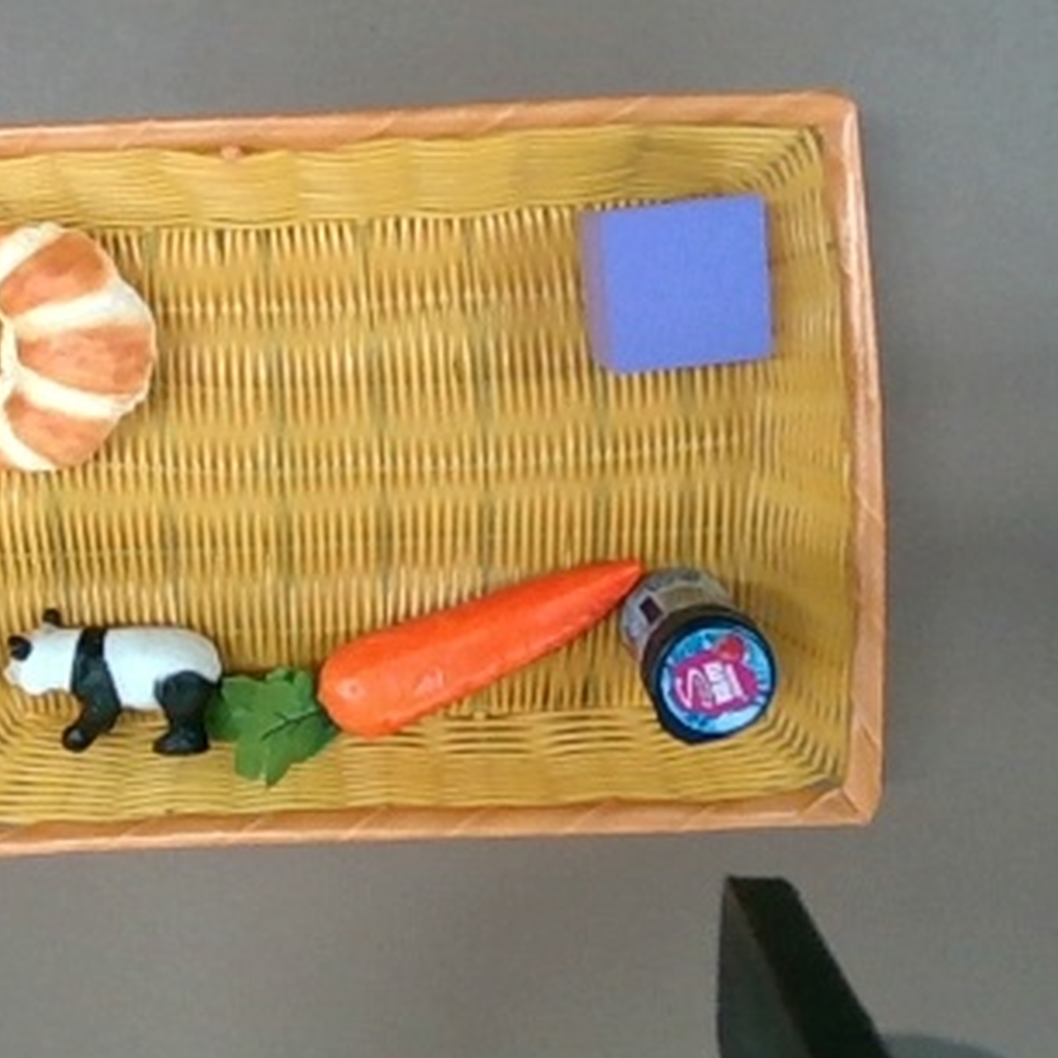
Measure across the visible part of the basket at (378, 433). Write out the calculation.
True span ≈ 27.7 cm
Opposite edges: (330, 116), (365, 835)
Span in the image = √((365 − 330)² + (835 − 116)²) = 720 px
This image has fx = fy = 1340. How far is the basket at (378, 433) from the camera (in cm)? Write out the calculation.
Distance from the camera = focal length × true span ÷ span in the image = 1340 × 27.7 ÷ 720 = 51.6 cm
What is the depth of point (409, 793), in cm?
54.1
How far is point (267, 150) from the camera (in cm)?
50.3
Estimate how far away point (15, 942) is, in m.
0.606
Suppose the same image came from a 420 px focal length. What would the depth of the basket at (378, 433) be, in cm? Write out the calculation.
Distance from the camera = focal length × true span ÷ span in the image = 420 × 27.7 ÷ 720 = 16.2 cm
